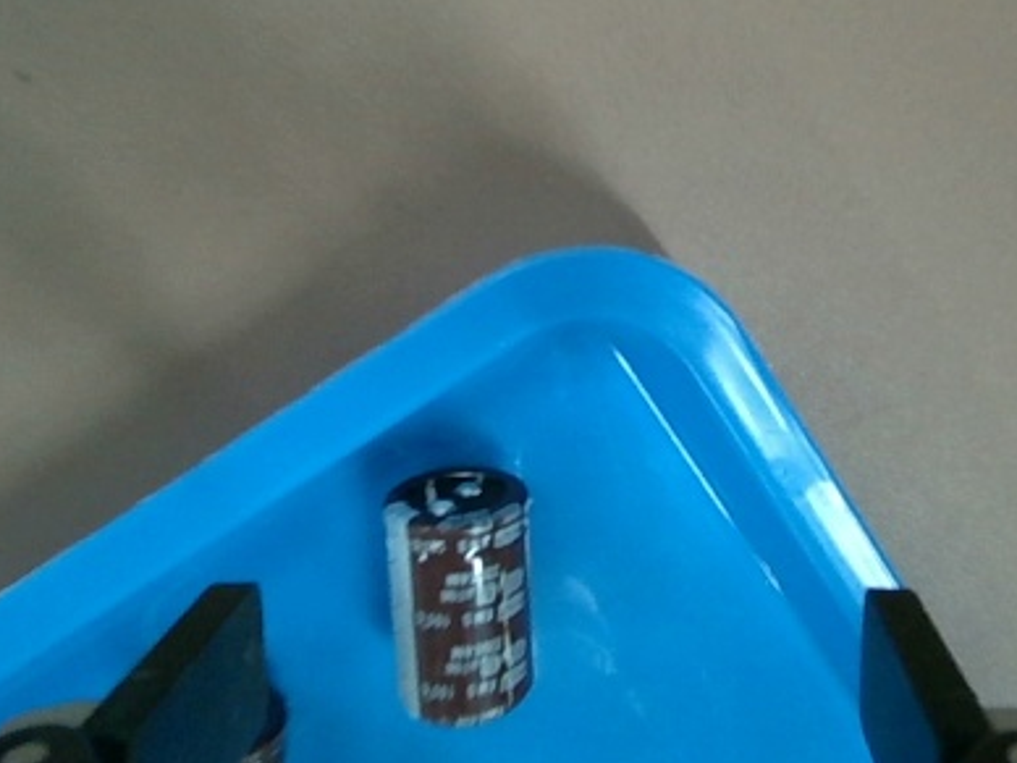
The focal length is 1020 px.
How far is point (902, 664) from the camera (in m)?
0.128
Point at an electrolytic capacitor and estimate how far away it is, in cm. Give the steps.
Position in the image: (452, 520)
Opposite edges: (454, 470), (465, 724)
Apparent span = sqrt((465 - 454)^2 + (724 - 470)^2) = 254 px
Physical span: about 5.2 cm
Depth = focal length * physical span / apparent span = 1020 * 5.2 / 254 = 20.9 cm
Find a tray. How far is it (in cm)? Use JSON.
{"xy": [685, 738], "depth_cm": 25.1}
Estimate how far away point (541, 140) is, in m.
0.219
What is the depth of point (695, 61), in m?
0.221
